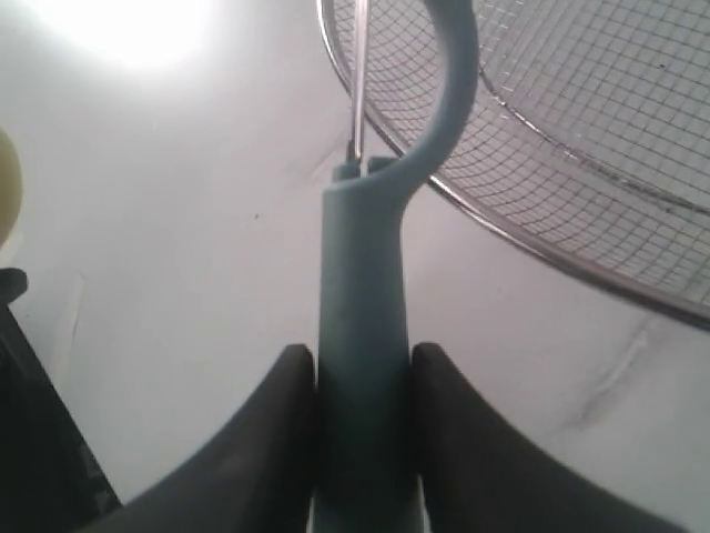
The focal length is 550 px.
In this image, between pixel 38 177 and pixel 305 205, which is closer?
pixel 305 205

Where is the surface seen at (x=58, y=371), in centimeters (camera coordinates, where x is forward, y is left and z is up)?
(37.0, 19.8, -8.6)

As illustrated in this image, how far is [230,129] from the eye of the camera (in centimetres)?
34.3

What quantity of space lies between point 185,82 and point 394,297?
314 millimetres

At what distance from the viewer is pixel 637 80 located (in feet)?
0.757

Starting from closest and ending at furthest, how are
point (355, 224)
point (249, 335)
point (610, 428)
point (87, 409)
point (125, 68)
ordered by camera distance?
point (355, 224) → point (610, 428) → point (249, 335) → point (87, 409) → point (125, 68)

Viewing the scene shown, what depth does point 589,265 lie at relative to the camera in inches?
6.41

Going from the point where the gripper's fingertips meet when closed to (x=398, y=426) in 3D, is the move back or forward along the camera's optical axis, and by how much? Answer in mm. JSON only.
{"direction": "back", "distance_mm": 36}

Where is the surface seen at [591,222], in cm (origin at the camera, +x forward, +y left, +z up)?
(22.6, -9.7, 0.8)

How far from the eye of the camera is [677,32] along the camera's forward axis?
22.7 cm

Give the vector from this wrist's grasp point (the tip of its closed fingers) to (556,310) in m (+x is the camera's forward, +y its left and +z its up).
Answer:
(0.106, -0.084, 0.004)

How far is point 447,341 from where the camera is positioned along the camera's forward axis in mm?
244

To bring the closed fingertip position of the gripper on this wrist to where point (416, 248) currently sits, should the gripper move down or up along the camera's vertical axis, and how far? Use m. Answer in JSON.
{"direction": "up", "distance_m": 0.029}

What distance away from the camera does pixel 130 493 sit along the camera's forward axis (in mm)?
317

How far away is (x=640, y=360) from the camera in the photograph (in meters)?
0.209

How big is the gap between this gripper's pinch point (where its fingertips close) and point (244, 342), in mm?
191

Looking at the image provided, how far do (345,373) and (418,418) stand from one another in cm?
1.7

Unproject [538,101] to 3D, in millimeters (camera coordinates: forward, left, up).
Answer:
(249, -83, 64)

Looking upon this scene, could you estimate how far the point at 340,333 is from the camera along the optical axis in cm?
10.7

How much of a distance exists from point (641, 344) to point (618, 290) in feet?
0.219

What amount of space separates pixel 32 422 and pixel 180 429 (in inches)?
4.88

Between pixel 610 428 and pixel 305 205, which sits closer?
pixel 610 428

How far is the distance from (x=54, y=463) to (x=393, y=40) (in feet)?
1.081

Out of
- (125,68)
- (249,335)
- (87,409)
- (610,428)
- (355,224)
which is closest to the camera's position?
(355,224)

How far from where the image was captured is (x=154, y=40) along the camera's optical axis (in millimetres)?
402

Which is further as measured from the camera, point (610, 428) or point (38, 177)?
point (38, 177)

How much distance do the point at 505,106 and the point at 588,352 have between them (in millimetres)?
116
